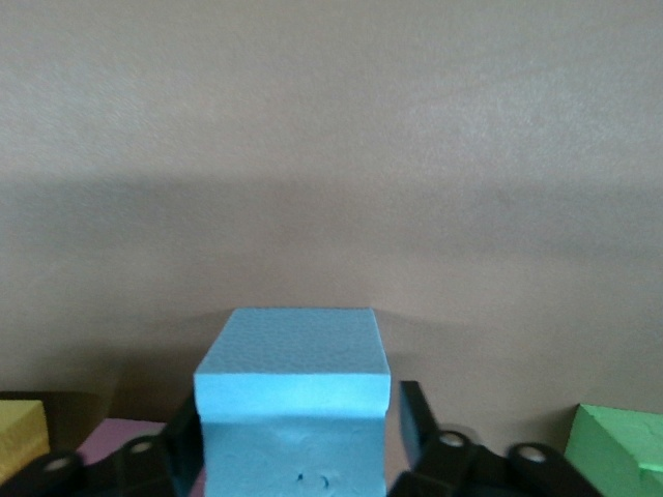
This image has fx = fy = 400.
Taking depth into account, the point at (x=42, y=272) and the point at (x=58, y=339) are 3.0 cm apart.
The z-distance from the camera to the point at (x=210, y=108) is 15.6 cm.
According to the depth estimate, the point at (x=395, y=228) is 16.6 cm from the camera.
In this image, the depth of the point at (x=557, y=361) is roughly 17.9 cm.
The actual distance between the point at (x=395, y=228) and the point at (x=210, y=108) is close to 8.8 cm.
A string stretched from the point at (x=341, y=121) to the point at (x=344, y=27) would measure 3.5 cm.
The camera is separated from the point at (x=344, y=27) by 15.1 cm.
